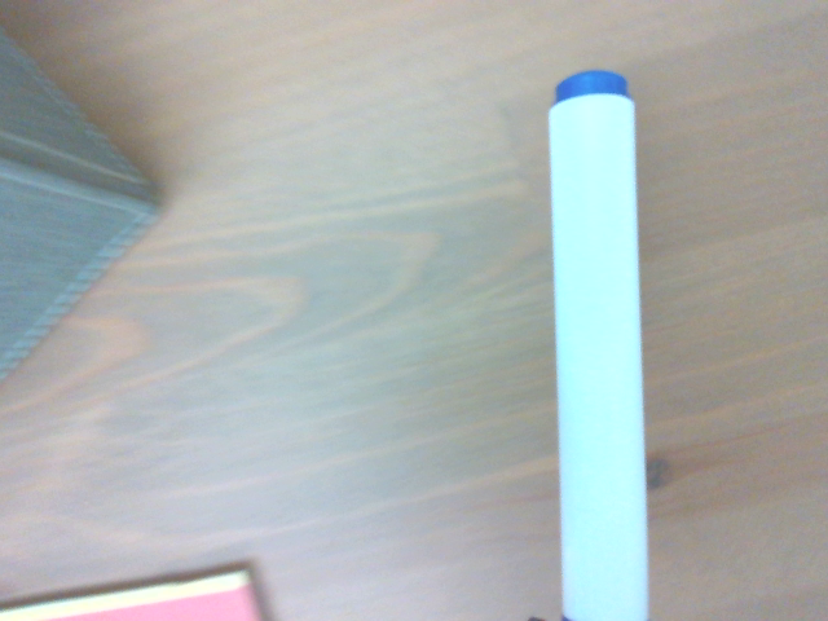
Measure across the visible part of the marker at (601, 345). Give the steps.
True span: about 1.6 cm
Endpoints: (556, 347), (641, 345)
Apparent span = sqrt((641 - 556)^2 + (347 - 345)^2) = 85 px
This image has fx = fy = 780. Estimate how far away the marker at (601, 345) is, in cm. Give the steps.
Depth = focal length * true span / apparent span = 780 * 1.6 / 85 = 14.7 cm
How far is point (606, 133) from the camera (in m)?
0.147
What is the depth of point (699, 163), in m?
0.187
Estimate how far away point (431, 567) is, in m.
0.204
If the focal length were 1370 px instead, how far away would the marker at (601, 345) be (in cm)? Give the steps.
Depth = focal length * true span / apparent span = 1370 * 1.6 / 85 = 25.8 cm
